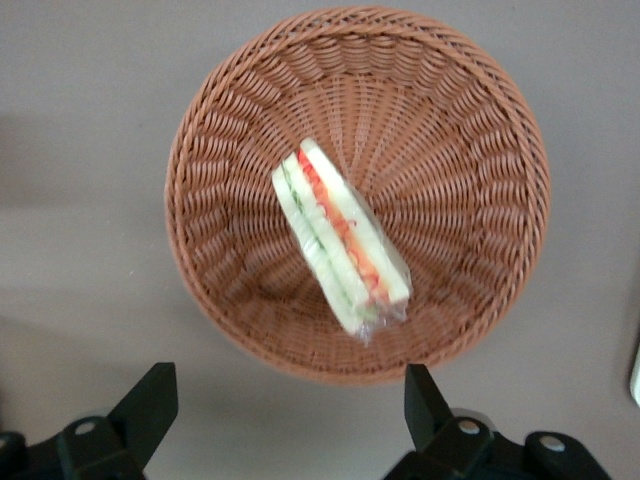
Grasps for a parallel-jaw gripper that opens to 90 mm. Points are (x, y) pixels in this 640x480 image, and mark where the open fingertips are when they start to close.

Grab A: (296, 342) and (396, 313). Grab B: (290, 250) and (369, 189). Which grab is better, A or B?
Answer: B

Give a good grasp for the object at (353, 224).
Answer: [[313, 313], [405, 225]]

